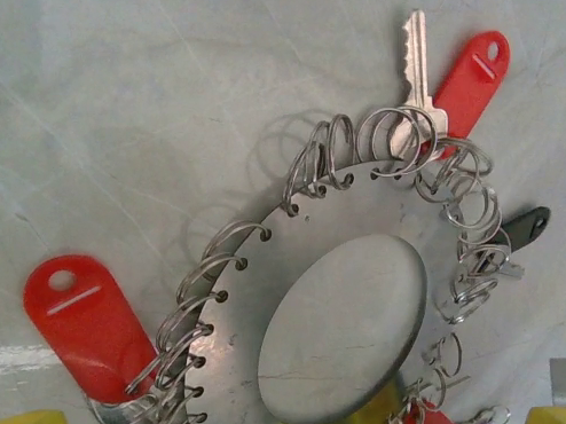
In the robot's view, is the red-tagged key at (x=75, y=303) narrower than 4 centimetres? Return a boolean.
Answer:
True
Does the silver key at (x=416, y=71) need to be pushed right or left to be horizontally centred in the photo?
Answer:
Left
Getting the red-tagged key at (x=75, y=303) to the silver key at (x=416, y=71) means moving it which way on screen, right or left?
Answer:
Right
